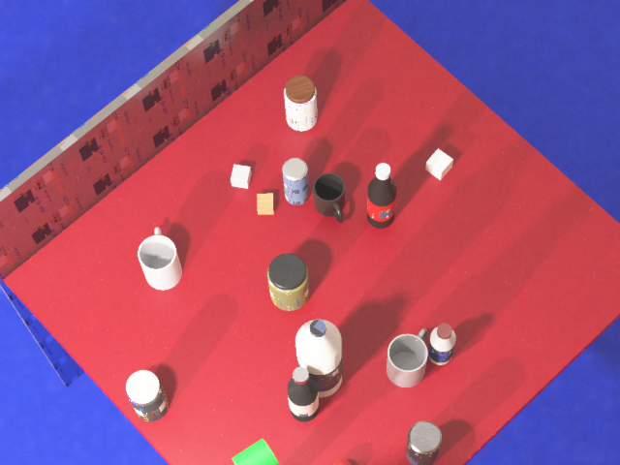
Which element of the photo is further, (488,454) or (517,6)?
(517,6)

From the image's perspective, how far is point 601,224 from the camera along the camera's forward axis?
2.964 metres

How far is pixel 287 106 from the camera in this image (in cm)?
299.1

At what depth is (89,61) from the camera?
4.058 meters

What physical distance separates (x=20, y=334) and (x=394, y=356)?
1.298 m

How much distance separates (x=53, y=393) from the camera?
3659 mm

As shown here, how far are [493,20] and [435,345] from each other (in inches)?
62.98

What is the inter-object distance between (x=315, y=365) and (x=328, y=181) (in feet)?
1.643

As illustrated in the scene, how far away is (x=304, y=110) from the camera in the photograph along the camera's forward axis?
117.37 inches

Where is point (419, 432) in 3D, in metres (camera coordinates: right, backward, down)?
(0.214, -2.669, 0.388)

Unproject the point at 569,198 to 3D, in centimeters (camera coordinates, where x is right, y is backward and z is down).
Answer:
(56.4, -299.1, -7.5)

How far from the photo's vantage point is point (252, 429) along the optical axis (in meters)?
2.806

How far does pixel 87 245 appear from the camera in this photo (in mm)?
2976

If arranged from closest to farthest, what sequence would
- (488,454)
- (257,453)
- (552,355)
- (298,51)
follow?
(257,453) < (552,355) < (298,51) < (488,454)

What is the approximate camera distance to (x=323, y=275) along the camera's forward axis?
9.628ft

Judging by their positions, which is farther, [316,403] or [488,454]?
[488,454]

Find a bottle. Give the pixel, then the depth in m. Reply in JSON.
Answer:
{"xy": [302, 395], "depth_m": 2.664}

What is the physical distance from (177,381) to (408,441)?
50.8 centimetres
